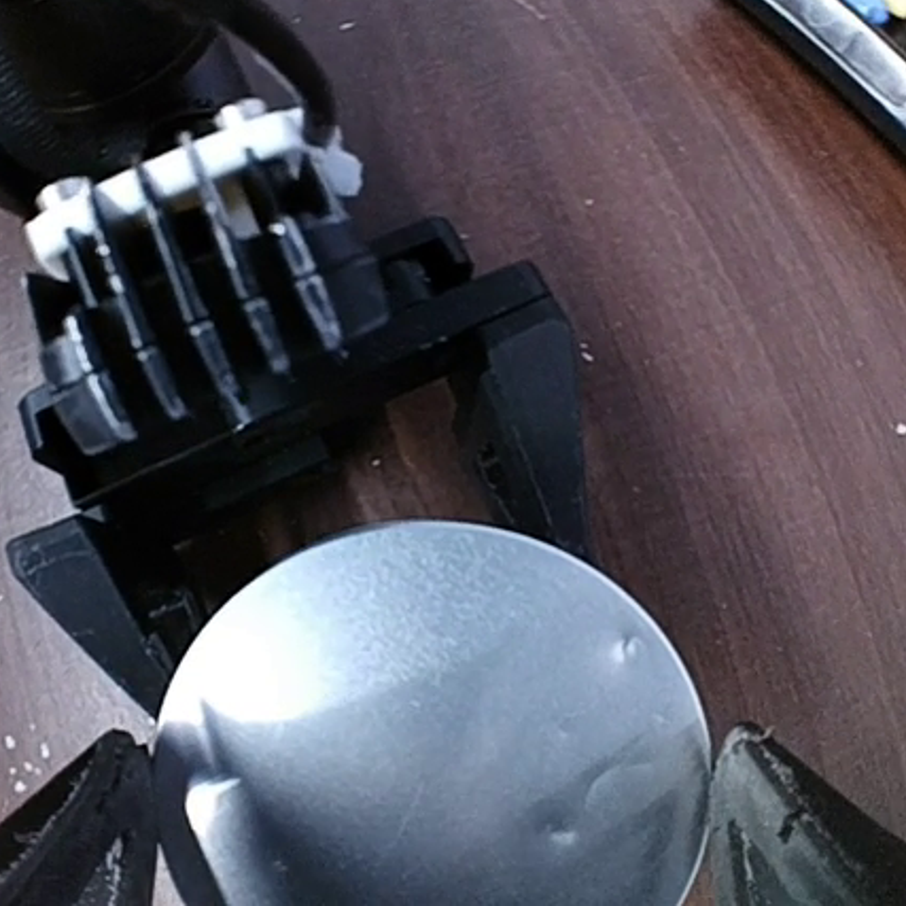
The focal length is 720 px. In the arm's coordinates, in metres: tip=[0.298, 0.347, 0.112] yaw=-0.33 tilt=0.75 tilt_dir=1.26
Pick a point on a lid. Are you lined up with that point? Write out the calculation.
Lid: at (431, 737)
Where the gripper would land if it went straight down: (431, 777)
Offset right in the picture ≈ 0.000 m
Offset up in the picture ≈ 0.006 m
Picture right, in the arm's axes = (cos(yaw), sin(yaw)) = (cos(-0.33), sin(-0.33)) = (0.946, -0.324)
Picture up, in the arm's axes = (-sin(yaw), cos(yaw)) = (0.324, 0.946)
Move = offset right * picture right + offset up * picture up = 0.000 * (0.946, -0.324) + 0.006 * (0.324, 0.946) = (0.002, 0.006) m
New position = tip + move = (0.298, 0.347) + (0.002, 0.006) = (0.300, 0.353) m
Distance to move = sqrt(0.002^2 + 0.006^2) = 0.006 m
Lined up (within 0.02 m)? 0.006 < 0.02, so yes
